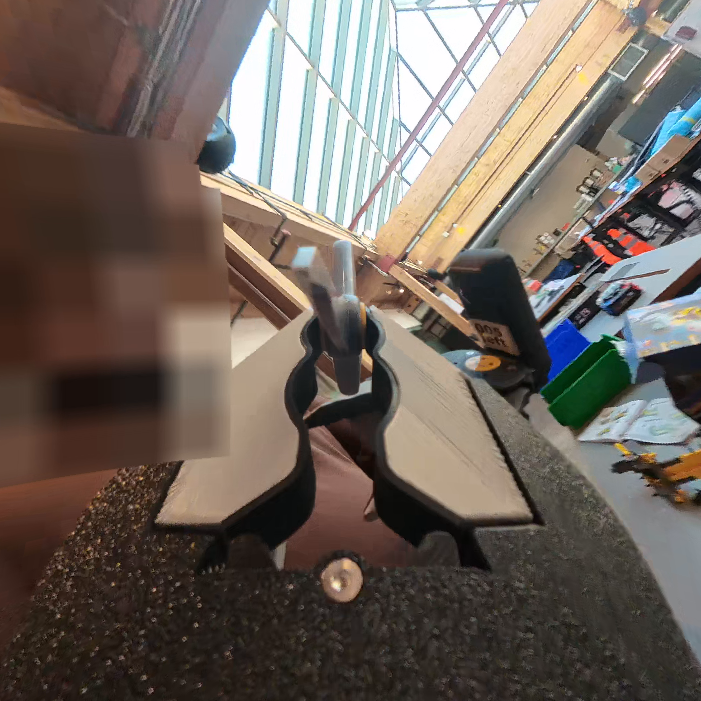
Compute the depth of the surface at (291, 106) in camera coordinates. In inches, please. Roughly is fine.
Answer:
191 inches
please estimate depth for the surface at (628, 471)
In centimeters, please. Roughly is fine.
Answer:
78 centimeters
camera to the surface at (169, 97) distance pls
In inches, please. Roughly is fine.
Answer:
71 inches
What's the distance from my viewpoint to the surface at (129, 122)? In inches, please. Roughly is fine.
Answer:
74 inches
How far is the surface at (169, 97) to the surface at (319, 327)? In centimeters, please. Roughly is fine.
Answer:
230 centimeters
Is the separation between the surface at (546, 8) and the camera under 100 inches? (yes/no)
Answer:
No
